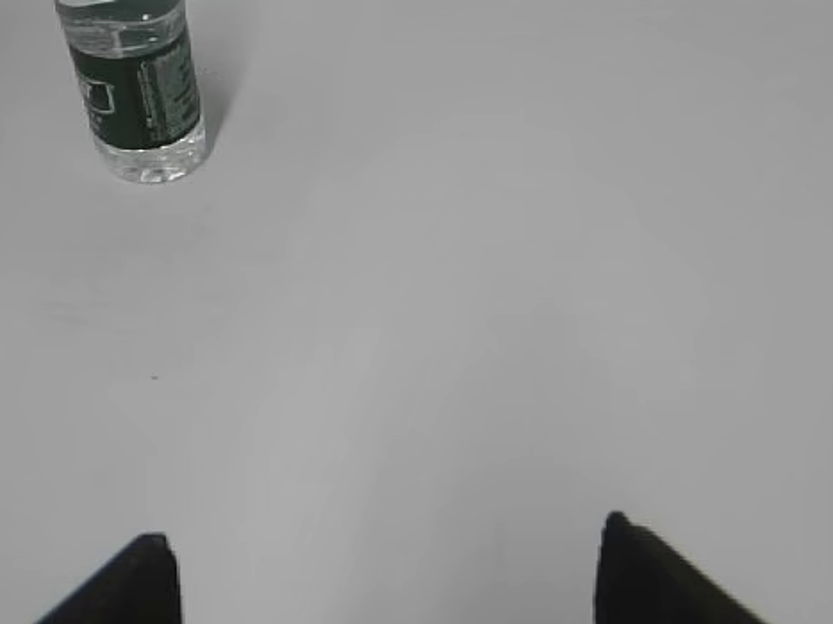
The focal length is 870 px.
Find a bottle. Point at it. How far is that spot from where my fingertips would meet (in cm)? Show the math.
Where the fingertips would meet: at (389, 578), depth ≈ 12.1 cm
Bottle: at (136, 93), depth ≈ 41.3 cm
Forward = object depth - fingertip depth = 41.3 - 12.1 = 29.2 cm
Right of the fingertips ≈ -12.2 cm
Down from the fingertips ≈ -16.7 cm
Straight-line distance = √(forward² + right² + down²) = √(29.2² + (-12.2)² + (-16.7)²) = 35.8 cm
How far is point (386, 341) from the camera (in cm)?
42.7
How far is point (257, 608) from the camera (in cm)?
34.9
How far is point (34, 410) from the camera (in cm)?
39.5
